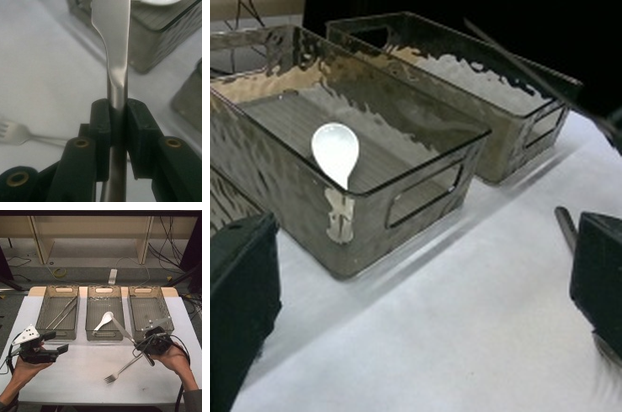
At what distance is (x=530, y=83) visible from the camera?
19.48 inches

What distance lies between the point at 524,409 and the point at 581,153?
349 mm

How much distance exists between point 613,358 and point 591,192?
0.661 ft

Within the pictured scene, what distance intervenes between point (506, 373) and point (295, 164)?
0.592ft

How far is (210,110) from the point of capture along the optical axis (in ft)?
0.982

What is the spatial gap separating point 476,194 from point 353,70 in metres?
0.171

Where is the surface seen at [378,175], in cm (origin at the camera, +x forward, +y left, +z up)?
(37.5, 3.5, 2.8)

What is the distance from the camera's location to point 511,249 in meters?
0.337

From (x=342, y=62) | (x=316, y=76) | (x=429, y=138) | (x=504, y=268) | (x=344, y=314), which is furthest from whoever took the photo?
(x=316, y=76)

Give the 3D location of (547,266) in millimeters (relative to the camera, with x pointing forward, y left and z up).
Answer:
(330, -104, -48)

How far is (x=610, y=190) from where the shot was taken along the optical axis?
1.449ft

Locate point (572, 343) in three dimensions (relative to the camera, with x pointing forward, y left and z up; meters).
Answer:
(0.275, -0.103, -0.091)

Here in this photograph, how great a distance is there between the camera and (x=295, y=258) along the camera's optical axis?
0.920 feet

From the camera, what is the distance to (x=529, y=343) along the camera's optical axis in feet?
0.879

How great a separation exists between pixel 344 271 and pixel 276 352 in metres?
0.066

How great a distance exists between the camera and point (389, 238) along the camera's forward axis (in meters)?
0.287

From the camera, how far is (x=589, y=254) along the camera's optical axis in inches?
3.89

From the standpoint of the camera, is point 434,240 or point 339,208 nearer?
point 339,208

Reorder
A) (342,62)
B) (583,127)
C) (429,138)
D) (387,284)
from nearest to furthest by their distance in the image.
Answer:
1. (387,284)
2. (429,138)
3. (342,62)
4. (583,127)

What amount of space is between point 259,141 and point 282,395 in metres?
0.159

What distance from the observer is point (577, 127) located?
0.558m

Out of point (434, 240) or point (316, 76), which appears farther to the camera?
point (316, 76)

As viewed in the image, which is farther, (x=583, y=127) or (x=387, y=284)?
(x=583, y=127)
